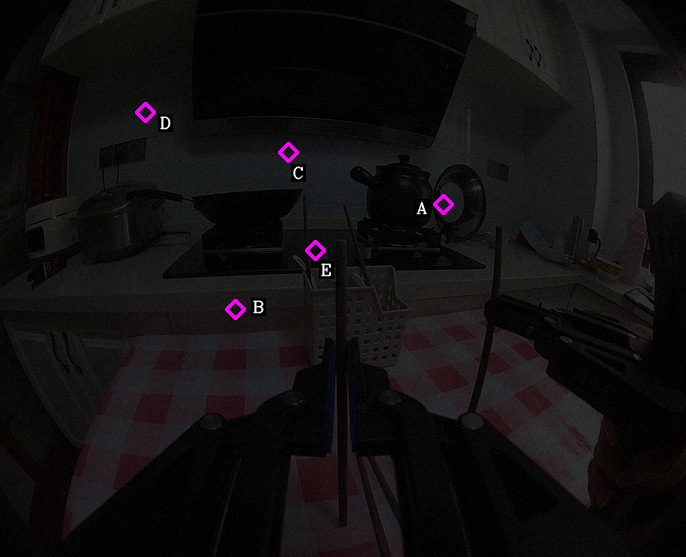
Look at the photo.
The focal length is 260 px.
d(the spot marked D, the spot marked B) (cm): 96.3
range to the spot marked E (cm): 57.4
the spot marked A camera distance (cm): 93.6
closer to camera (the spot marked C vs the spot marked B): spot marked B
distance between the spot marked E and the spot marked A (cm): 62.1
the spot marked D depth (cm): 66.5
